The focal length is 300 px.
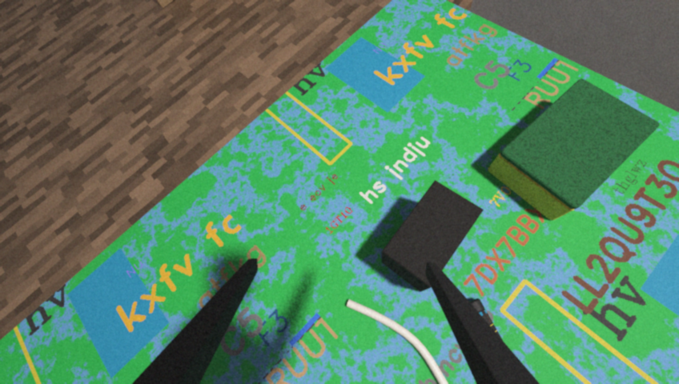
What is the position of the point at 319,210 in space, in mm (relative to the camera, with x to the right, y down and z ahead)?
(-21, 19, 308)

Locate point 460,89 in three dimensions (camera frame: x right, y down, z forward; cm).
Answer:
(13.9, -11.8, 34.0)

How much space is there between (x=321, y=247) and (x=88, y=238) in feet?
4.89

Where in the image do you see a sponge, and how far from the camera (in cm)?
(572, 149), 25.6 cm

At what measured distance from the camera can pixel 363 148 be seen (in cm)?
32.8

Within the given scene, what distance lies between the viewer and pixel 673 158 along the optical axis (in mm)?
281

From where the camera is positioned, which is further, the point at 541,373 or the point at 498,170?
the point at 498,170

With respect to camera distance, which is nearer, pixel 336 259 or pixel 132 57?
pixel 336 259

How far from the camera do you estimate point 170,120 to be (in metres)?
1.49

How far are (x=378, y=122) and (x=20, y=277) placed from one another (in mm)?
1761

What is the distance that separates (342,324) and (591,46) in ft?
2.08

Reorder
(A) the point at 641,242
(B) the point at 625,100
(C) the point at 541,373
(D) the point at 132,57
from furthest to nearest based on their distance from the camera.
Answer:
(D) the point at 132,57 → (B) the point at 625,100 → (A) the point at 641,242 → (C) the point at 541,373

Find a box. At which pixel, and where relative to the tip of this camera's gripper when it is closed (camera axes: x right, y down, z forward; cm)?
(430, 234), offset (6.8, 0.7, 12.1)

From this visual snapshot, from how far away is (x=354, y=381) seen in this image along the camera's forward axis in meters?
0.25

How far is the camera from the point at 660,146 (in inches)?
11.27

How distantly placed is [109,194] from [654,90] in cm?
183.3

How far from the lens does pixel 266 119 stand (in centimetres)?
36.0

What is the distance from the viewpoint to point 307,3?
5.483ft

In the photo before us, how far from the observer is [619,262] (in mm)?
255
